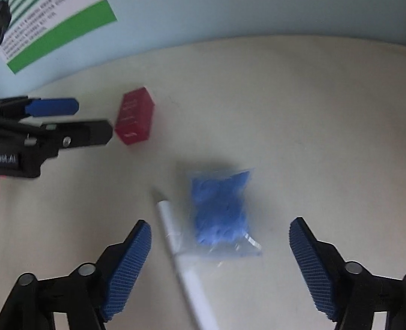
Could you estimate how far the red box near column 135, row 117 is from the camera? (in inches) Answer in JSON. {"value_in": 8.7}
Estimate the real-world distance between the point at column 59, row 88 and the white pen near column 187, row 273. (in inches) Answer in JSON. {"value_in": 19.6}
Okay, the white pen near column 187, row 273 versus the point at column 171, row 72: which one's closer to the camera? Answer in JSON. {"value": "white pen near column 187, row 273"}
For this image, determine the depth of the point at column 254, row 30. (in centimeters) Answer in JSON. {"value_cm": 30.2}
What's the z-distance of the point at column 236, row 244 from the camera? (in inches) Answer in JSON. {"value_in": 6.0}
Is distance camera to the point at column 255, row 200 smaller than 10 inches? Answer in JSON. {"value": true}
